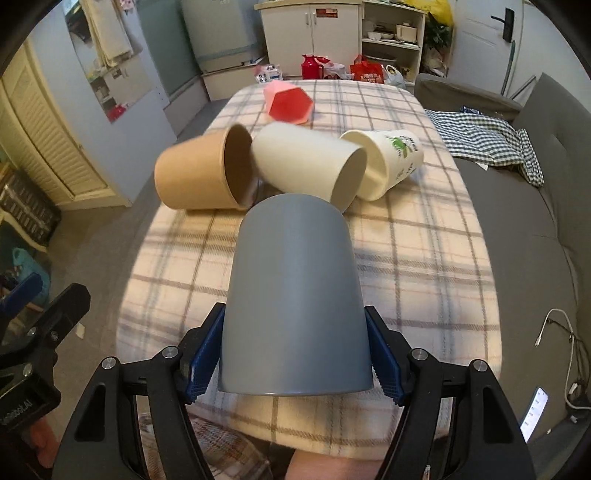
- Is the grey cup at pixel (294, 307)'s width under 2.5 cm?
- No
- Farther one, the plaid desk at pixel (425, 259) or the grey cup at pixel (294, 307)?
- The plaid desk
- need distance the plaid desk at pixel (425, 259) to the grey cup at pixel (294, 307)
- 162 mm
